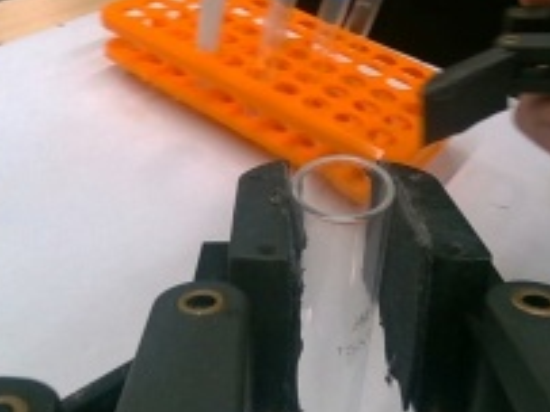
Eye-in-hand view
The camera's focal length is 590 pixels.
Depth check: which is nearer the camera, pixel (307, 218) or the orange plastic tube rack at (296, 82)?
pixel (307, 218)
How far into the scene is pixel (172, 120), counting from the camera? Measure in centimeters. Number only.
40.2
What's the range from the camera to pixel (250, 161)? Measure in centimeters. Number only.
38.1
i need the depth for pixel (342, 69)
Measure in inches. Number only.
15.5
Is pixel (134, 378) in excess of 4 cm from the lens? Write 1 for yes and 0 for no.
1
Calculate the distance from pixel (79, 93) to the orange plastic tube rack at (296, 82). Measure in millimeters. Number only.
155
